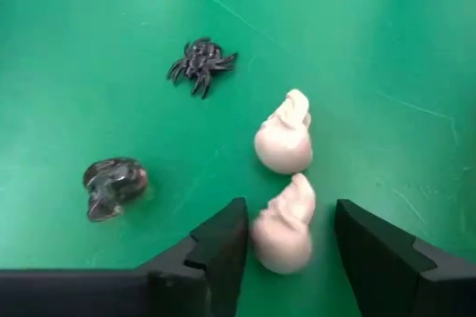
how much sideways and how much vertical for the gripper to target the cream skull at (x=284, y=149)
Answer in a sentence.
Correction is 4 millimetres left and 24 millimetres up.
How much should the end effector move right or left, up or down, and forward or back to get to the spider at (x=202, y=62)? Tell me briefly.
Should be 40 millimetres left, 52 millimetres up and 46 millimetres forward.
